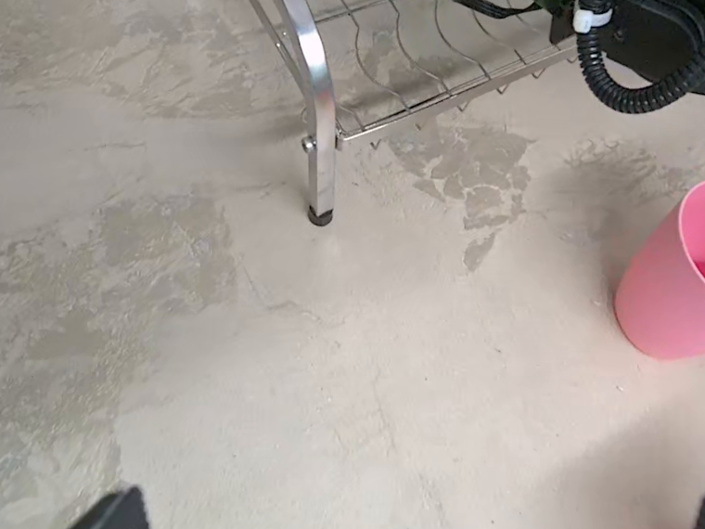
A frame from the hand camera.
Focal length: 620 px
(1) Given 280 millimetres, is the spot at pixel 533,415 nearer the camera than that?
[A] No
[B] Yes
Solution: [A] No
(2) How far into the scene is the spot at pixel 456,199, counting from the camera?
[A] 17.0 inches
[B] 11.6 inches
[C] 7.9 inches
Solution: [A] 17.0 inches
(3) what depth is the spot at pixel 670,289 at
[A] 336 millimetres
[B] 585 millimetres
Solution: [A] 336 millimetres
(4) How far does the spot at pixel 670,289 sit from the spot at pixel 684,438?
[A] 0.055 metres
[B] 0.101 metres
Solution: [B] 0.101 metres
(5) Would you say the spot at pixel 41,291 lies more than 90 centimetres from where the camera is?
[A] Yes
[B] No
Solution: [B] No
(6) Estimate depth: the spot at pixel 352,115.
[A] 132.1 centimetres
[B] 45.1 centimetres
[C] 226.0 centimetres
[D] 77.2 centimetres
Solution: [B] 45.1 centimetres
